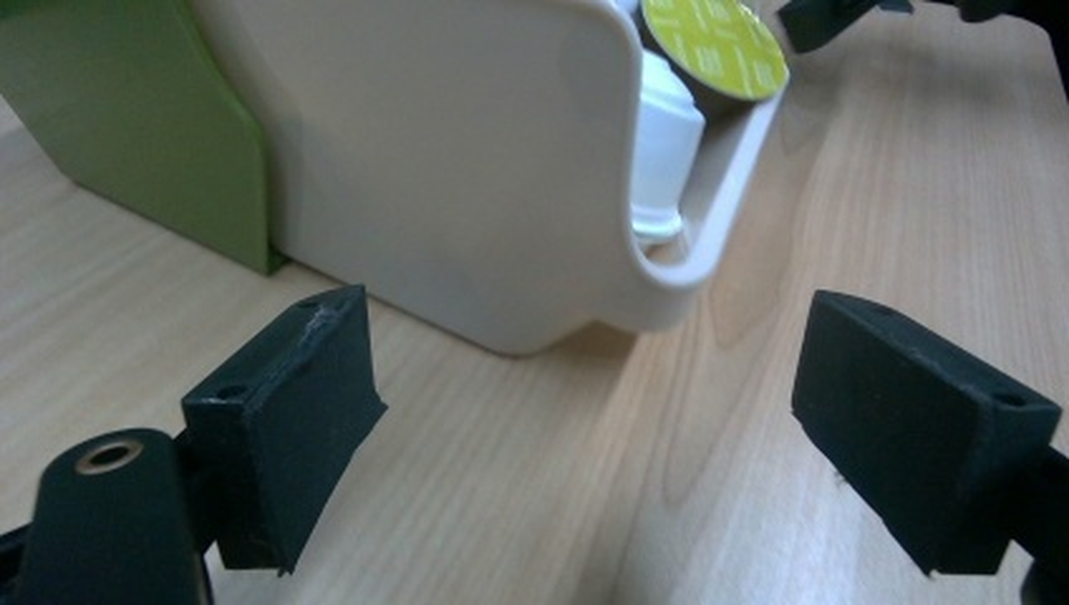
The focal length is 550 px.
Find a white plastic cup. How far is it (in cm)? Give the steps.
Location: (669, 127)
Edge pixels: (658, 242), (675, 76)
Apparent span = √((675 - 658)² + (242 - 76)²) = 167 px
Actual span ≈ 4.0 cm
Depth = focal length × actual span / apparent span = 550 × 4.0 / 167 = 13.2 cm
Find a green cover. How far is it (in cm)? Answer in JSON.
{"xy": [117, 92], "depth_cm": 15.7}
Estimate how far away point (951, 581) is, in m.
0.123
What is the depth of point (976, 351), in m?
0.180
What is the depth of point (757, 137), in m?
0.162
